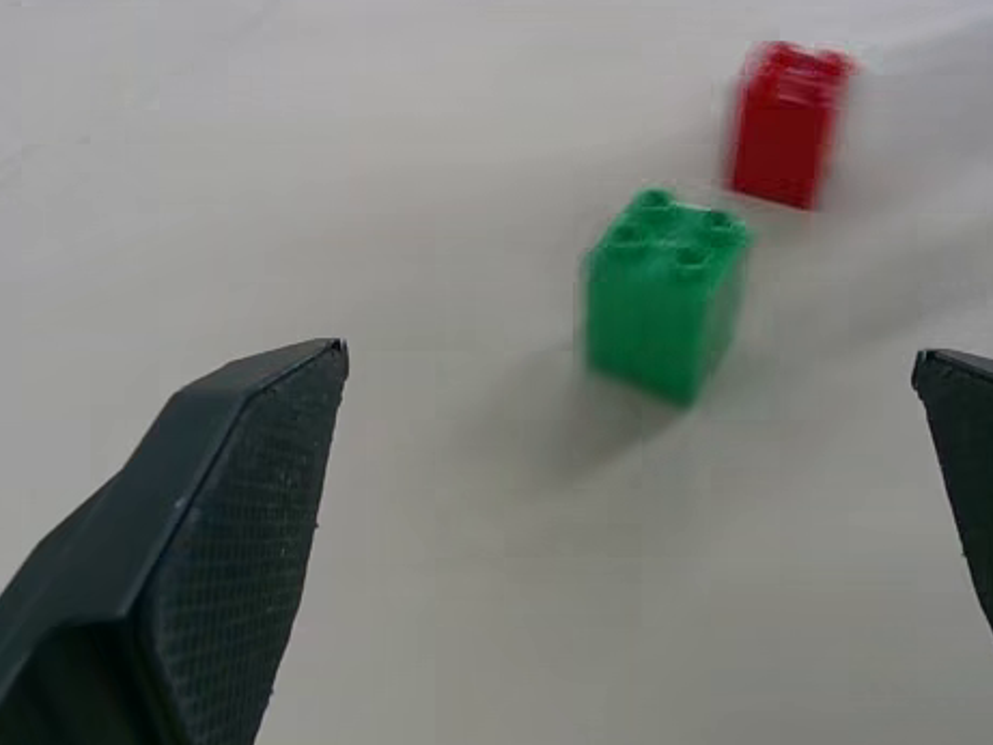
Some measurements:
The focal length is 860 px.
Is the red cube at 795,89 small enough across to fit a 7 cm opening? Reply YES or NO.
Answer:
YES
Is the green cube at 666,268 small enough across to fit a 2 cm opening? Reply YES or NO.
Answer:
NO
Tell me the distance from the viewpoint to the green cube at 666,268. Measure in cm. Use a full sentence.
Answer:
From the viewpoint of this photo, the green cube at 666,268 is 19.9 cm away.
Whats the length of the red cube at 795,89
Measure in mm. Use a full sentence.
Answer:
Lengthwise, the red cube at 795,89 comes in at around 47 mm.
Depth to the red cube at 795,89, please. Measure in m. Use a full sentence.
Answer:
The red cube at 795,89 lies at roughly 0.260 m from the camera.
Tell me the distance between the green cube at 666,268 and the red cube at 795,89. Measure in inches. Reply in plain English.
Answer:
Straight-line distance, the green cube at 666,268 to the red cube at 795,89: 3.8 in.
